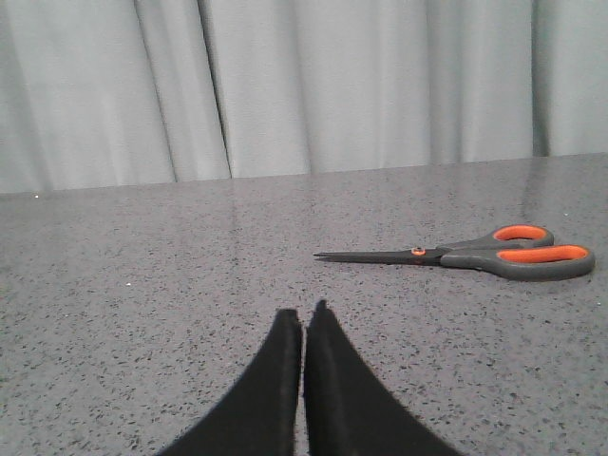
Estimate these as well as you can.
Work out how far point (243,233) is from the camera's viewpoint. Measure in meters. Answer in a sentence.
In this image, the depth of point (243,233) is roughly 0.437 meters.
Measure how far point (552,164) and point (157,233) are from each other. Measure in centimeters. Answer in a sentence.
The vector from point (552,164) to point (157,233) has a length of 46.6 centimeters.
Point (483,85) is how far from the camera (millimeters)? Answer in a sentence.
The distance from the camera to point (483,85) is 572 millimeters.
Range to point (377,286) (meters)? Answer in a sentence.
The depth of point (377,286) is 0.331 meters.
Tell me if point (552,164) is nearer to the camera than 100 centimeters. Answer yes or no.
Yes
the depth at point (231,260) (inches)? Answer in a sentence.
Point (231,260) is at a depth of 15.1 inches.
